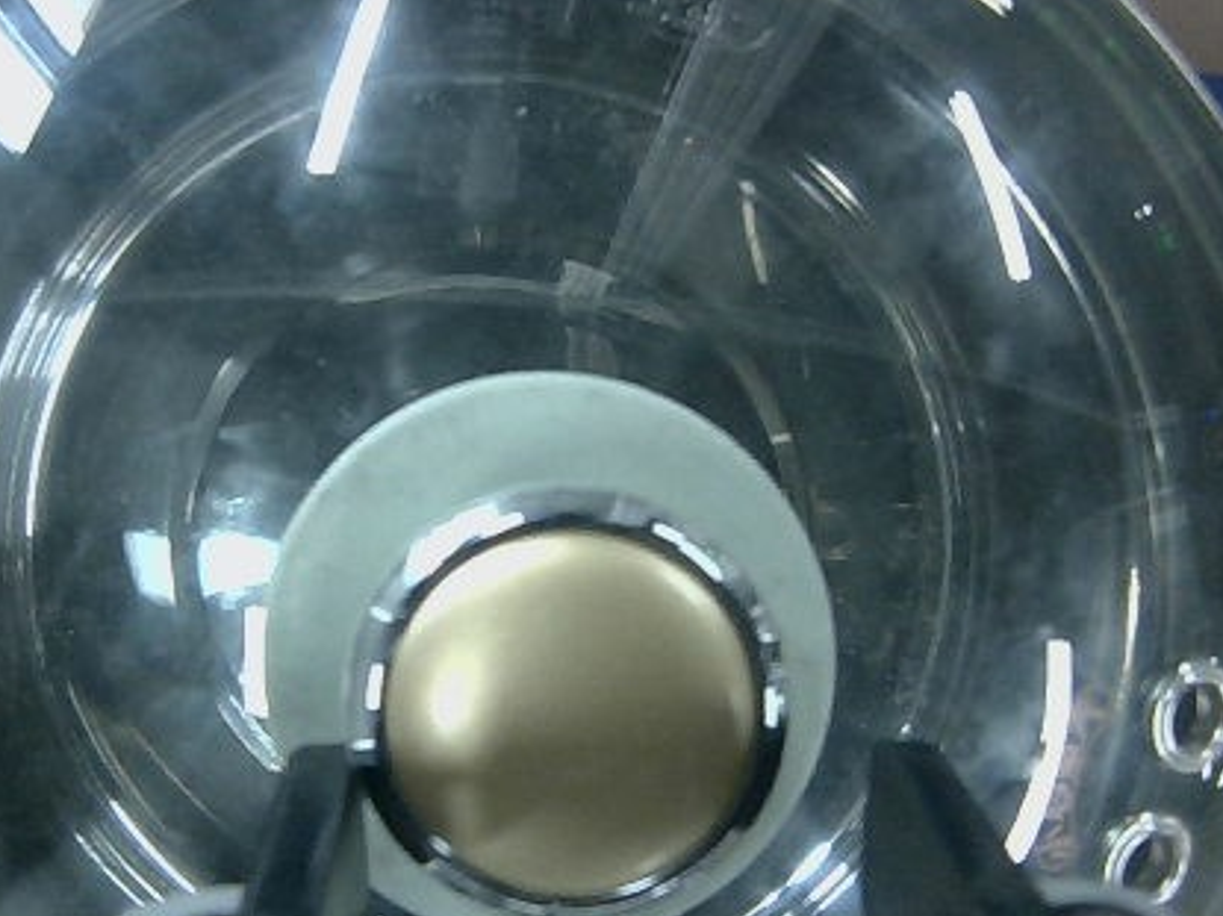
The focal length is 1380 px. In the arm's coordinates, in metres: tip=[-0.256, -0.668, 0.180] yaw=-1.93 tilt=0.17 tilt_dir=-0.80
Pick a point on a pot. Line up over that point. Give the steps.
Pot: at (369, 228)
Spot straight below the gripper: (621, 821)
Gap right in the picture ≈ -0.030 m
Gap up in the picture ≈ 0.074 m
Picture right, in the arm's axes = (cos(yaw), sin(yaw)) = (cos(-1.93), sin(-1.93)) = (-0.352, -0.936)
Picture up, in the arm's axes = (-sin(yaw), cos(yaw)) = (0.936, -0.352)
Move = gap right · picture right + gap up · picture up = -0.030 · (-0.352, -0.936) + 0.074 · (0.936, -0.352) = (0.080, 0.002) m
Goal = tip + move = (-0.256, -0.668) + (0.080, 0.002) = (-0.176, -0.666) m
Distance to move = √(0.080² + 0.002²) = 0.080 m
Lined up to begin with (within 0.02 m)? 0.080 ≥ 0.02, so no
